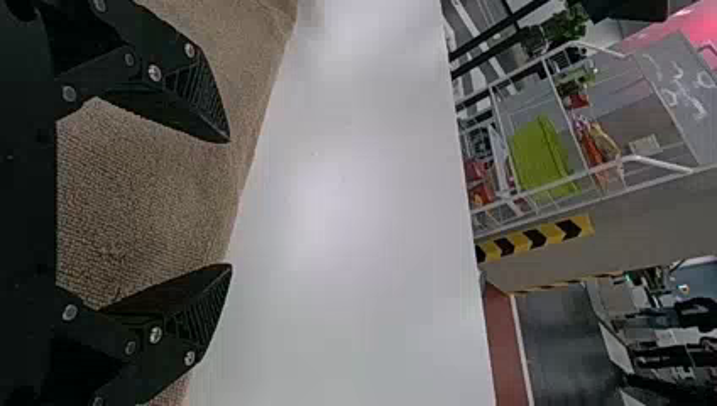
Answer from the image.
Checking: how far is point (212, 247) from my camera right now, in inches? 8.7 in.
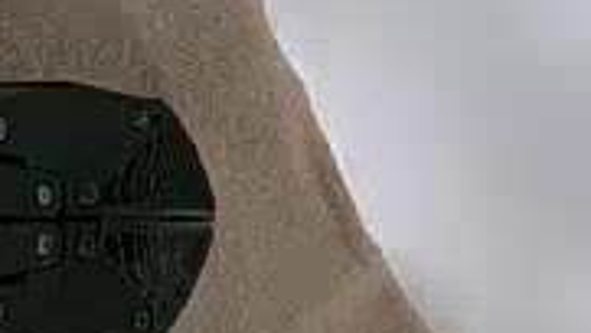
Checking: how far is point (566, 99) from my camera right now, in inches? 16.8 in.
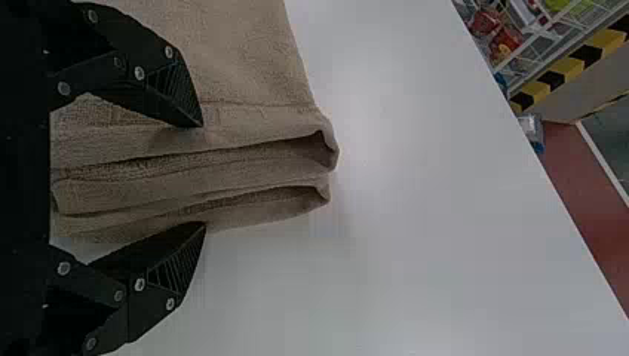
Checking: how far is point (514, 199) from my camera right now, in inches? 13.1 in.
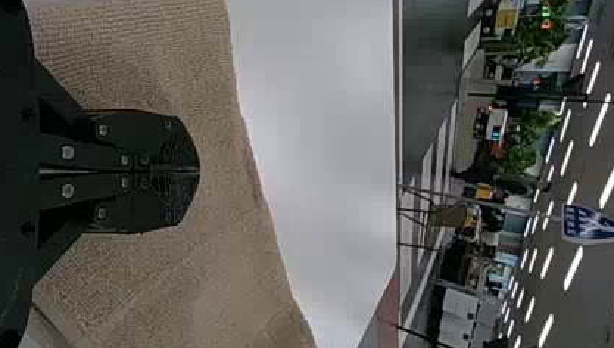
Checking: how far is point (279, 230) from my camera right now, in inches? 13.9 in.
